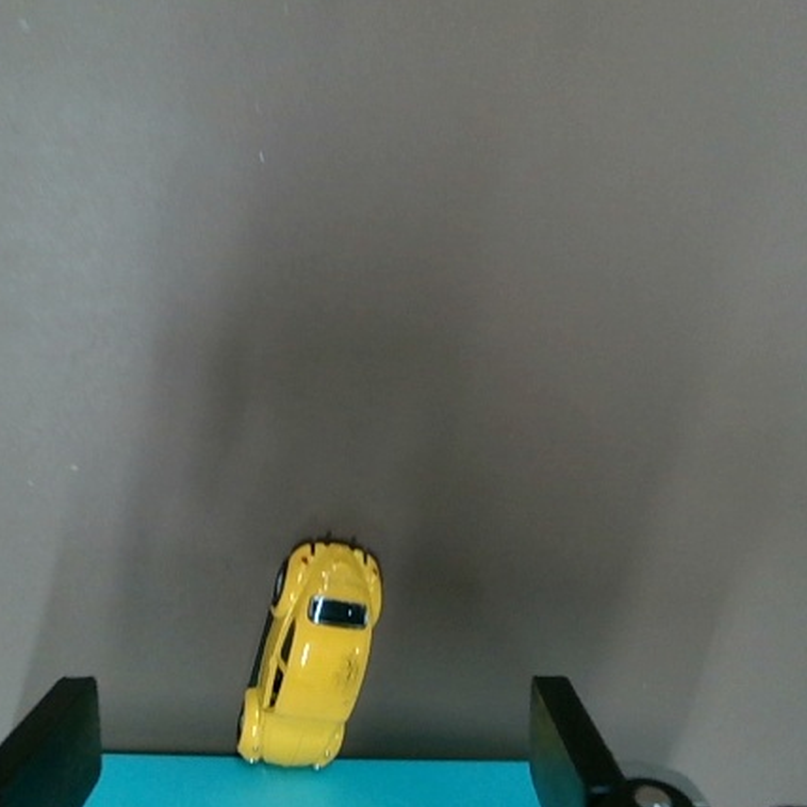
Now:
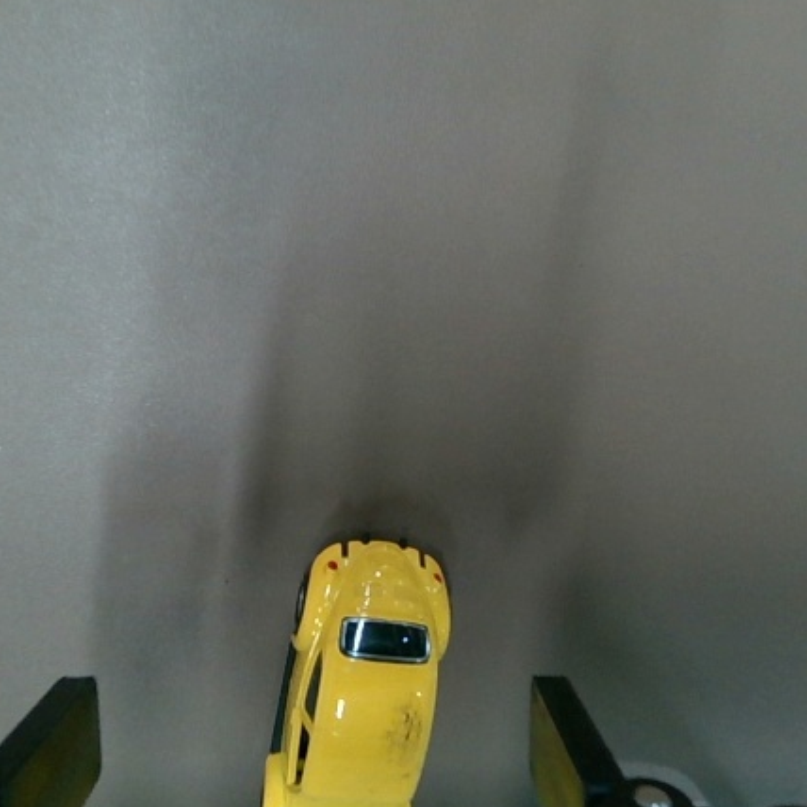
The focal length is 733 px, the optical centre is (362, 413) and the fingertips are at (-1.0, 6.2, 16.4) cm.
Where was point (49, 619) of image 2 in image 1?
[102, 589]
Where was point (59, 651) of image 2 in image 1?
[107, 612]
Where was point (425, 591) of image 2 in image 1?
[366, 580]
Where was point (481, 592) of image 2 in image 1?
[403, 580]
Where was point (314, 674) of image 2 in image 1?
[288, 633]
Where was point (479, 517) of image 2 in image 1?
[405, 528]
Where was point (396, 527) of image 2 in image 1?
[348, 533]
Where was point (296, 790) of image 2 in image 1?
[270, 712]
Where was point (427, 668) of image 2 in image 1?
[364, 632]
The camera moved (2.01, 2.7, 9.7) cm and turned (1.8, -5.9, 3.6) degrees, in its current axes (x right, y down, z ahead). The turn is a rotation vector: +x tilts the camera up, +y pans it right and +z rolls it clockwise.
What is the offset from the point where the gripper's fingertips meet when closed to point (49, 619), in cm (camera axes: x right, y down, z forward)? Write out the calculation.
Same point in image 1: (102, 589)
Lens distortion: small
With the camera's turn undone = (102, 589) rotated by (-1.8, 5.9, -3.6) degrees = (194, 621)
Disparity in x = 194 - 49 = 145 px
Pixels from centre = 194 - 362 = -168 px
Depth = (focal length × move right - pixels from centre × move ahead) / disparity = (733 × 2.01 - (-168) × 9.7) / 145 = (1473.33 - (-1629.6)) / 145 = 3102.93 / 145 = 21.4 cm
Right of the camera = (x - centre x) × depth / focal length = (49 - 362) × 21.4 / 733 = -9.1 cm
Down from the camera = (y - centre y) × depth / focal length = (619 - 413) × 21.4 / 733 = 6.0 cm
Offset = (right, down, depth) - fingertips = (-9.1, 6.0, 21.4) - (-1.0, 6.2, 16.4) = (-8.1, -0.2, 5.0) cm
Between the fingers? no
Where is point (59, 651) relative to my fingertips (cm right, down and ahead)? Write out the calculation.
Same point in image 1: (107, 612)
Lens distortion: small
With the camera's turn undone = (107, 612) rotated by (-1.8, 5.9, -3.6) degrees = (200, 644)
Disparity in x = 200 - 59 = 141 px
Pixels from centre = 200 - 362 = -162 px
Depth = (focal length × move right - pixels from centre × move ahead) / disparity = (733 × 2.01 - (-162) × 9.7) / 141 = (1473.33 - (-1571.4)) / 141 = 3044.73 / 141 = 21.6 cm
Right of the camera = (x - centre x) × depth / focal length = (59 - 362) × 21.6 / 733 = -8.9 cm
Down from the camera = (y - centre y) × depth / focal length = (651 - 413) × 21.6 / 733 = 7.0 cm
Offset = (right, down, depth) - fingertips = (-8.9, 7.0, 21.6) - (-1.0, 6.2, 16.4) = (-7.9, 0.8, 5.2) cm
Between the fingers? no
